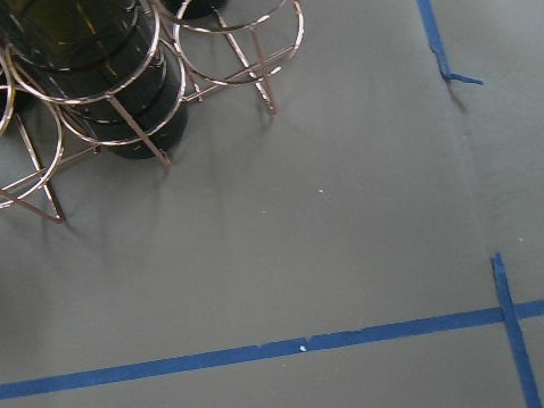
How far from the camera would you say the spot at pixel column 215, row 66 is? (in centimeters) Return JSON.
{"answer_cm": 41.1}

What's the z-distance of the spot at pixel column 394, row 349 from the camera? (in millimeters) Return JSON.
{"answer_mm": 342}

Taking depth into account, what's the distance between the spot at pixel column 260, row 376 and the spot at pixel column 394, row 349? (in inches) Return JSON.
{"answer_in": 3.5}

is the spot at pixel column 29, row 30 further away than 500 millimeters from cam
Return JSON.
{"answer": false}

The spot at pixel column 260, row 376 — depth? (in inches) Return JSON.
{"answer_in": 13.5}

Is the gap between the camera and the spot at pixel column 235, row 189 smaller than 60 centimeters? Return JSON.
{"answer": true}

